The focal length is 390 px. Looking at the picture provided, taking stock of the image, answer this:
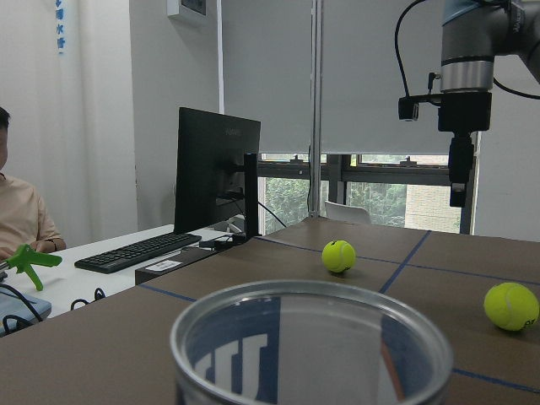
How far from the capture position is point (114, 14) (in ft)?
7.17

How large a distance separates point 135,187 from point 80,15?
1049 mm

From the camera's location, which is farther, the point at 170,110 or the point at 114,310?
the point at 170,110

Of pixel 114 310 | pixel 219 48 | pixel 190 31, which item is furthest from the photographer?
pixel 219 48

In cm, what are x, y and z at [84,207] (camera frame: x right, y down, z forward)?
(-114.8, 1.8, 242.8)

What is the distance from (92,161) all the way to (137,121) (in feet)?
1.36

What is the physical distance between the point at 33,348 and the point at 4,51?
2.44 m

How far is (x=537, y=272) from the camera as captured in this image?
2.700 ft

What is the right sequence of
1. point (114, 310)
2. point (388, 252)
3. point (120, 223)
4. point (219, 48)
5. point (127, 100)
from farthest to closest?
1. point (219, 48)
2. point (120, 223)
3. point (127, 100)
4. point (388, 252)
5. point (114, 310)

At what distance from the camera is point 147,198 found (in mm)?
2366

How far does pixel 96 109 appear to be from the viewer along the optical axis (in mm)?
2330

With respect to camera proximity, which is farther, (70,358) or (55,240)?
(55,240)

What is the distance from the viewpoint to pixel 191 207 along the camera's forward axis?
1021mm

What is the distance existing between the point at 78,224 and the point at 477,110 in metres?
2.38

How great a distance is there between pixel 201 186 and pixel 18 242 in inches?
35.26

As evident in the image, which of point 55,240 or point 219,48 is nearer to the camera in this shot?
point 55,240

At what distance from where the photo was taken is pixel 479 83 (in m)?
0.55

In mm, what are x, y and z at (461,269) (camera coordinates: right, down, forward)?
(410, 140, 837)

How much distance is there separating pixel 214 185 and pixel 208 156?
9.0cm

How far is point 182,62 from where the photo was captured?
8.403 feet

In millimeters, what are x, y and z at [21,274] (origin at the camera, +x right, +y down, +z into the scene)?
(-675, 192, 1061)

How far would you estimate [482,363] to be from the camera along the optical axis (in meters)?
0.48

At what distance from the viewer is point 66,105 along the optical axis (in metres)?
2.27
